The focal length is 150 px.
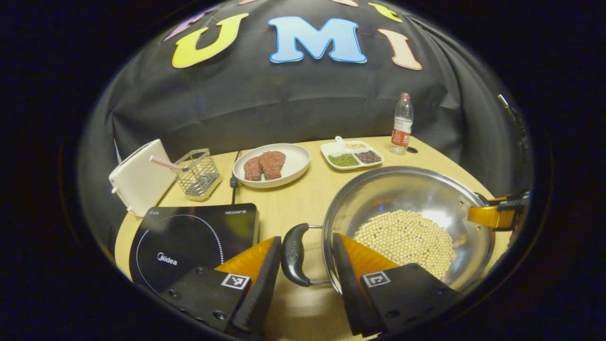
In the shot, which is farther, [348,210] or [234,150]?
[234,150]

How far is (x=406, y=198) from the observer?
0.22 m

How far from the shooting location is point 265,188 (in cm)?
34.8

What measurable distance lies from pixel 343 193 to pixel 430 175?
0.565 ft

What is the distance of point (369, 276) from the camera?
66 millimetres

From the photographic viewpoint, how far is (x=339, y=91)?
1.530 ft

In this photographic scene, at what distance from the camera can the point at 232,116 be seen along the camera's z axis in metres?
0.47

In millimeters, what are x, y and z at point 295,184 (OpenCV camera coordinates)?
(-17, 32, 353)

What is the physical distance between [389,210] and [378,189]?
2.06 inches

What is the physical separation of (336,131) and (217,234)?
53.3 cm

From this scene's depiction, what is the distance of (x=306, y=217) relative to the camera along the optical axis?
0.873ft

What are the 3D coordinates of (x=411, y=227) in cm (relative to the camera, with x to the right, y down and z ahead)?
(18.0, 10.3, 18.8)

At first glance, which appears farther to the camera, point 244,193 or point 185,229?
point 244,193

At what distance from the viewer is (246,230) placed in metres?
0.18

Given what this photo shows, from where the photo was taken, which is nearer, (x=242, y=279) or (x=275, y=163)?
(x=242, y=279)

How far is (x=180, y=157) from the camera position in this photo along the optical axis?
1.694ft

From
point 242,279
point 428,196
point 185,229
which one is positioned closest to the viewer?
point 242,279

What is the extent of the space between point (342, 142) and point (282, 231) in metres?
0.40

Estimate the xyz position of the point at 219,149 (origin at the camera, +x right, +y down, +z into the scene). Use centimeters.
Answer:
(-33.5, -10.4, 53.8)

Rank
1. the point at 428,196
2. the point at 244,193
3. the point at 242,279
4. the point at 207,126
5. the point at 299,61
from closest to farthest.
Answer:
1. the point at 242,279
2. the point at 428,196
3. the point at 244,193
4. the point at 299,61
5. the point at 207,126

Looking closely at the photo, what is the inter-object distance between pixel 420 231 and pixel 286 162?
386mm

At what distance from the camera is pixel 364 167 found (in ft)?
1.25

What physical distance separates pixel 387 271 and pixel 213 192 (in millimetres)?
410
